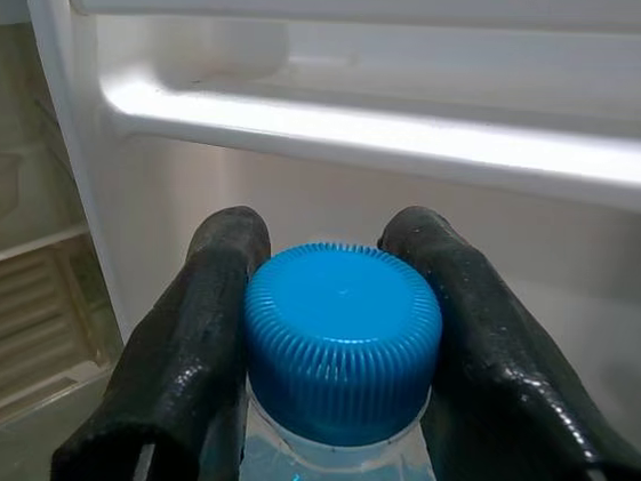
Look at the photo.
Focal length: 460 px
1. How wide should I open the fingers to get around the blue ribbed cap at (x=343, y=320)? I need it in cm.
3 cm
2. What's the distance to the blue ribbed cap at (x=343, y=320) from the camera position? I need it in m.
0.06 m
